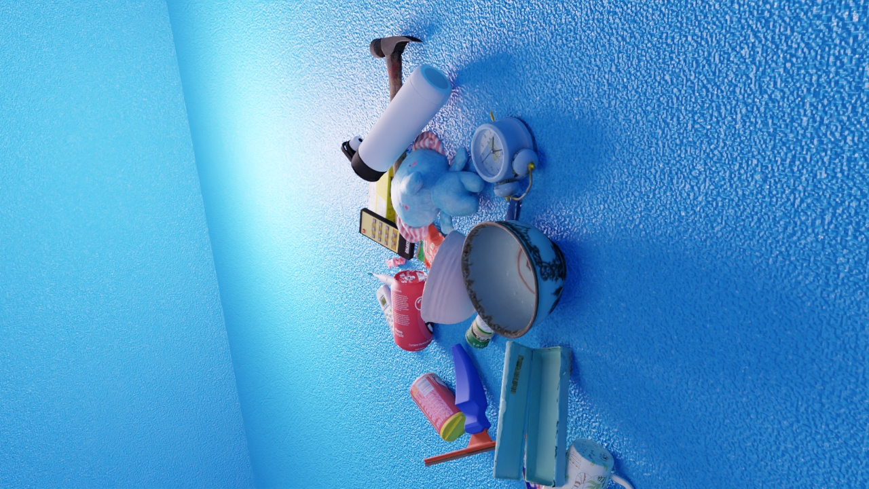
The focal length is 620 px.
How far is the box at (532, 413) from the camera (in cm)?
85.2
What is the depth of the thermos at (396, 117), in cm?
102.1
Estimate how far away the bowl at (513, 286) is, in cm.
84.2
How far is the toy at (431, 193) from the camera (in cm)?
98.3
